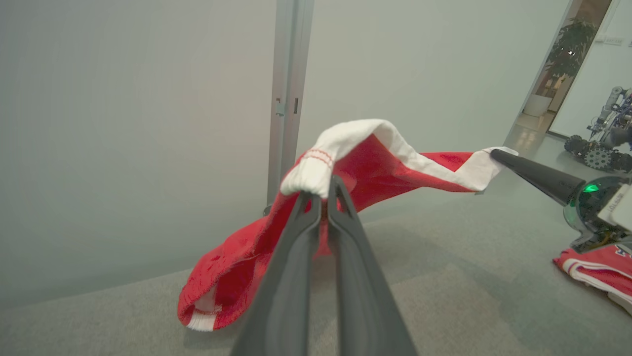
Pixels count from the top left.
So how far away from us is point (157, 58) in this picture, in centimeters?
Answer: Maybe 31.5 centimeters.
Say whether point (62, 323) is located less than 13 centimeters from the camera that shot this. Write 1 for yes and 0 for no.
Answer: 0
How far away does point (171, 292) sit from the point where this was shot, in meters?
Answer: I'd estimate 0.236 meters.
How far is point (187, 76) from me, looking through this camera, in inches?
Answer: About 13.3 inches.
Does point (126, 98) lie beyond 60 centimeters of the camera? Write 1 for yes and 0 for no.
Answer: 0
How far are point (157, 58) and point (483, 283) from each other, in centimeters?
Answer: Roughly 50.7 centimeters.
